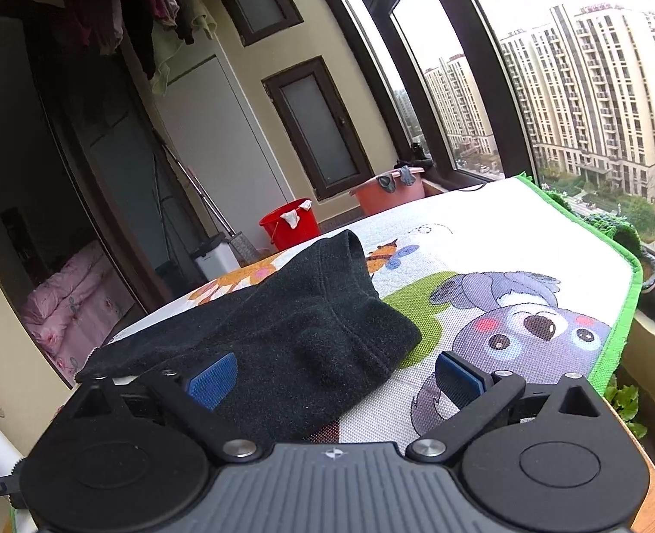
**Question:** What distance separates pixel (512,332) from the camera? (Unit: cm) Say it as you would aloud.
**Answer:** sixteen centimetres

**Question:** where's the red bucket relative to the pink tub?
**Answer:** The red bucket is to the left of the pink tub.

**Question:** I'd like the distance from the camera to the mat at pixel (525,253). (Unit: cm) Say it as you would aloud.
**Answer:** twenty-five centimetres

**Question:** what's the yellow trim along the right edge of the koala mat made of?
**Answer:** trim is green, not yellow; material unclear

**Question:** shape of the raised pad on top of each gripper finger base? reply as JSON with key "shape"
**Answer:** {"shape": "round"}

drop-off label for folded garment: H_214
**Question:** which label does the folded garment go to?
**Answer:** H_214

